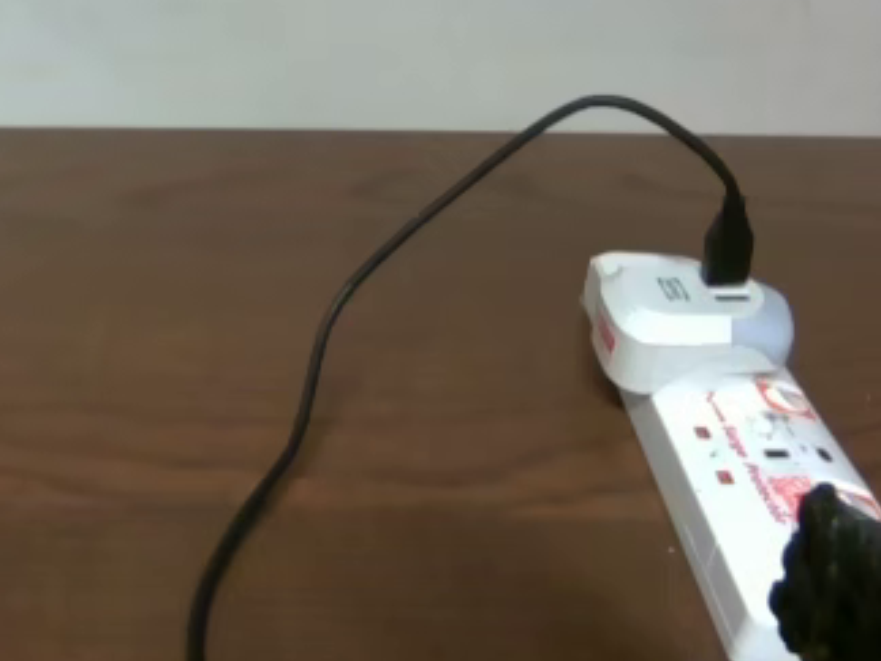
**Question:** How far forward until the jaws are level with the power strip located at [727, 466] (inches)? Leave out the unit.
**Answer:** 6

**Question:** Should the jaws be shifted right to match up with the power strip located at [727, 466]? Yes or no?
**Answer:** Yes

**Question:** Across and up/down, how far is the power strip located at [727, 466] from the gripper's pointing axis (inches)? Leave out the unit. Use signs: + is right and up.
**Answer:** [5, -4]

